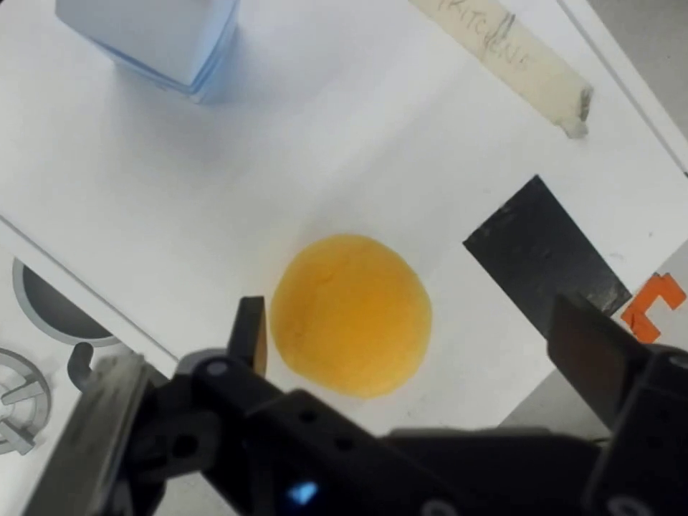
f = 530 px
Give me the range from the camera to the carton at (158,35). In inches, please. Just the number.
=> 5.4
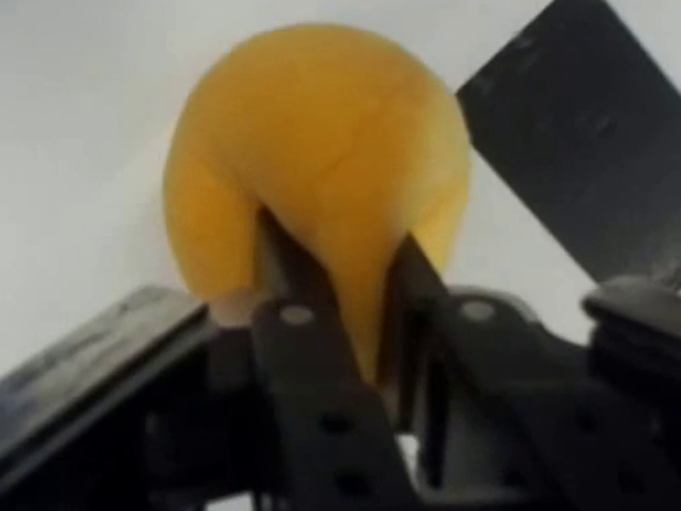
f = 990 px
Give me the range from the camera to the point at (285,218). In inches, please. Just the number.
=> 6.4
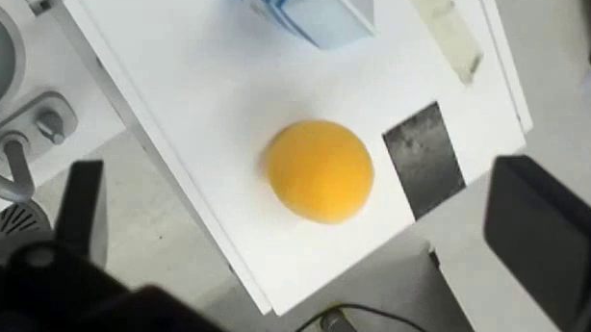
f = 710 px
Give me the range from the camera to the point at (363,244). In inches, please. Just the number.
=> 22.5
